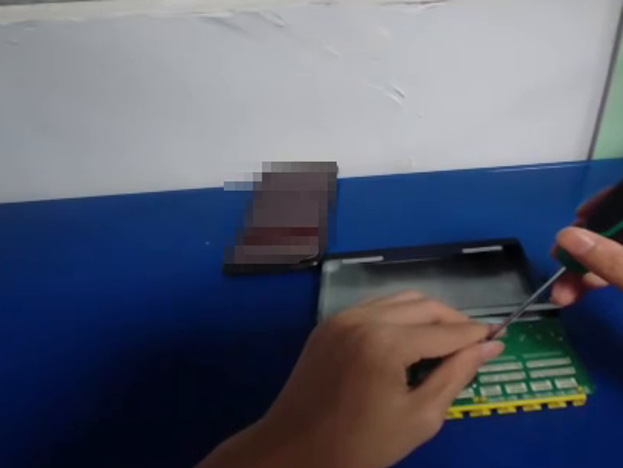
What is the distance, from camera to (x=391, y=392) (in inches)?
9.23

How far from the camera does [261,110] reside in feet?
1.412

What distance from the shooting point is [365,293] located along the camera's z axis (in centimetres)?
37.7

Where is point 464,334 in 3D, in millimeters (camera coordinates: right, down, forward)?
(79, 66, 258)

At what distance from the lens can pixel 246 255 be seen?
0.422 metres

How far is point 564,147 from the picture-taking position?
0.450 m

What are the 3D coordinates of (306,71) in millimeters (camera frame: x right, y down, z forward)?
(-9, -182, 386)

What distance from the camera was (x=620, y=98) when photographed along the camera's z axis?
37.5 cm

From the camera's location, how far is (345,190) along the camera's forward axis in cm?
50.4

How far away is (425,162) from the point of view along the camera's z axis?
1.568 feet

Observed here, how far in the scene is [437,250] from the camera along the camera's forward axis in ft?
1.207

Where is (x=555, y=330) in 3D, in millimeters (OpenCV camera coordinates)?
(153, 79, 303)
